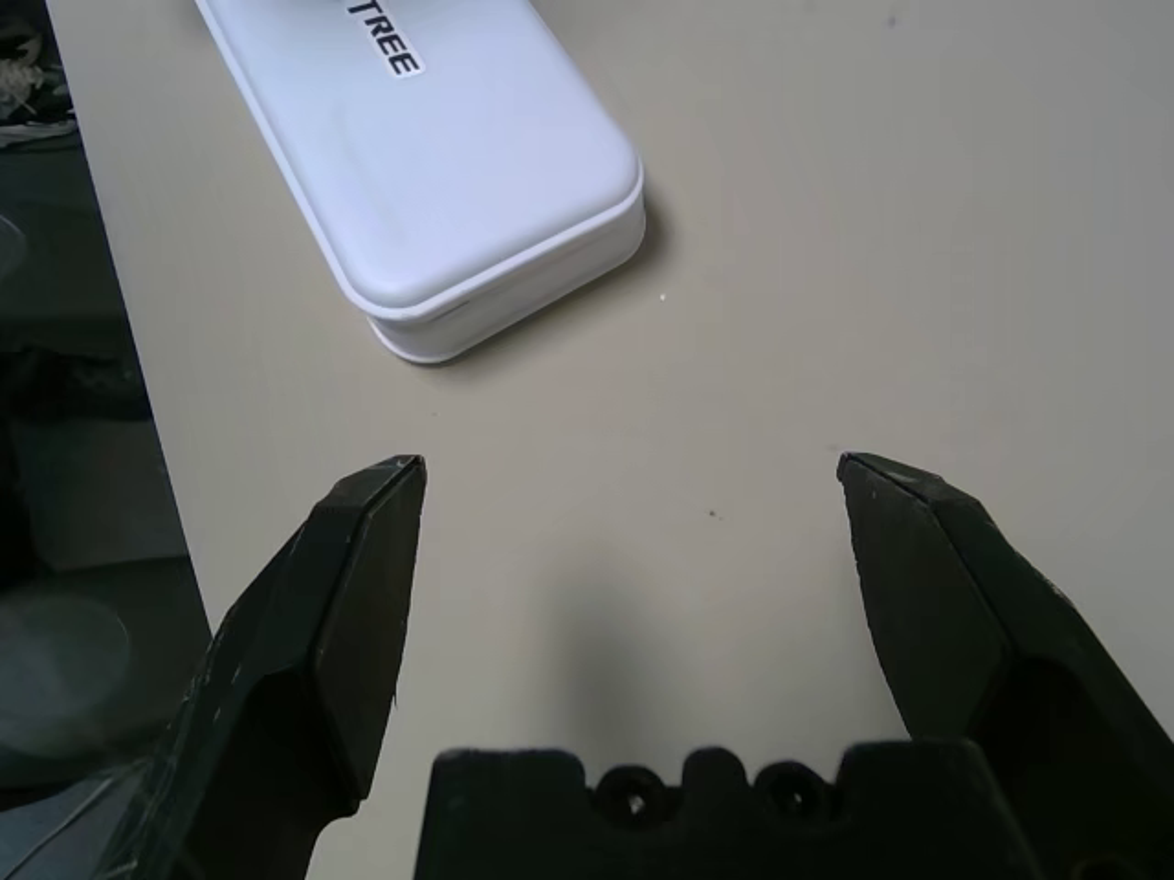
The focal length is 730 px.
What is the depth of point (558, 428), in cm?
19.9
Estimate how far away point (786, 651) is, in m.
0.17
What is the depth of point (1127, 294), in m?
0.19
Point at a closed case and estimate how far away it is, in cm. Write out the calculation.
Position in the image: (459, 165)
Edges: (295, 194), (567, 55)
Size in pixels = √((567 − 295)² + (194 − 55)²) = 305 px
Real size ≈ 8.8 cm
Distance = focal length × real size / size in pixels = 730 × 8.8 / 305 = 21.1 cm
